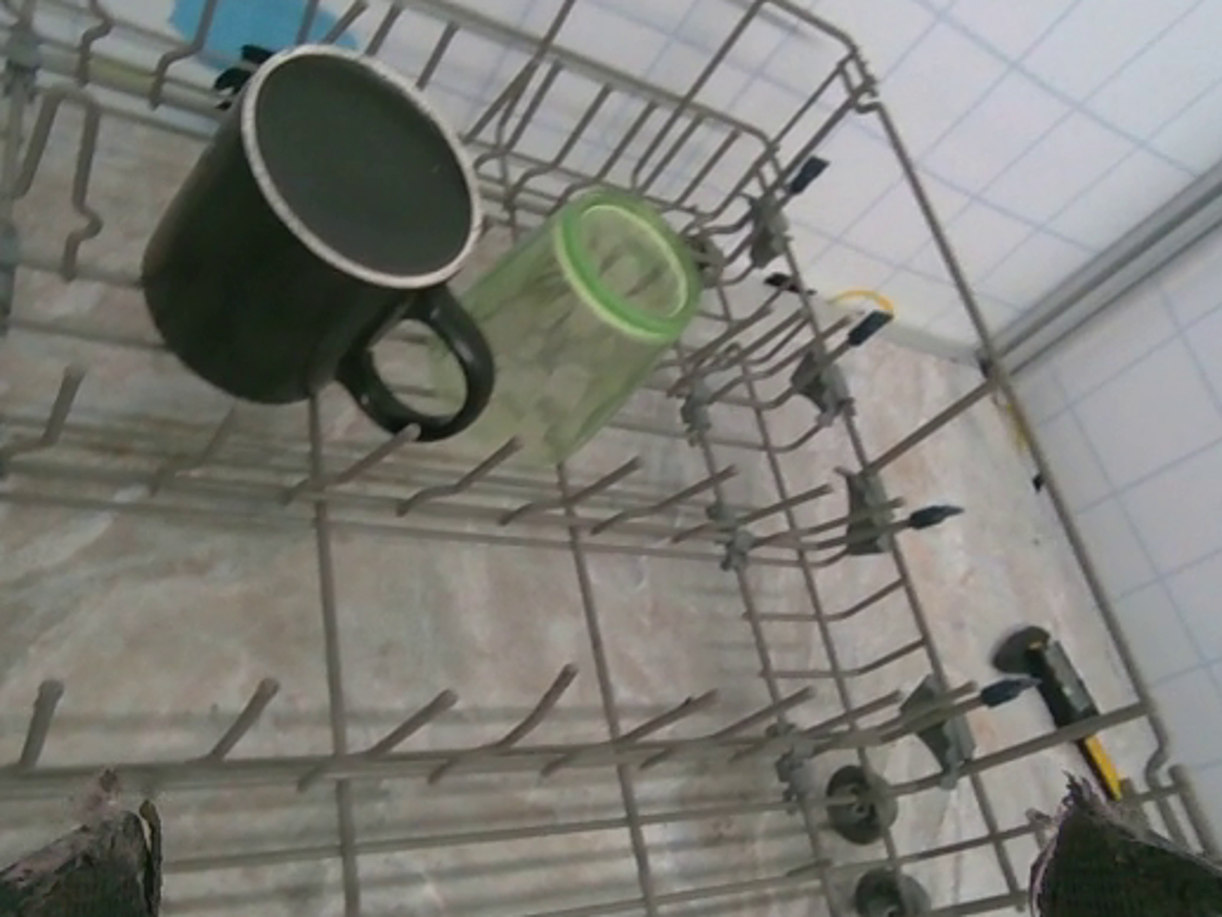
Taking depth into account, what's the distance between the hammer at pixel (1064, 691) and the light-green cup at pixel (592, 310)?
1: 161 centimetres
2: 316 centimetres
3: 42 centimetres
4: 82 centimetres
3
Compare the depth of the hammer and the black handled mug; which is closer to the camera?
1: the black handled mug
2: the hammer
1
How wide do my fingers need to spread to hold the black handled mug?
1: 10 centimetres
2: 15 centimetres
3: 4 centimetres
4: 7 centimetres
1
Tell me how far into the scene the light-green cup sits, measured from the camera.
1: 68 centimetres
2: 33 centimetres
2
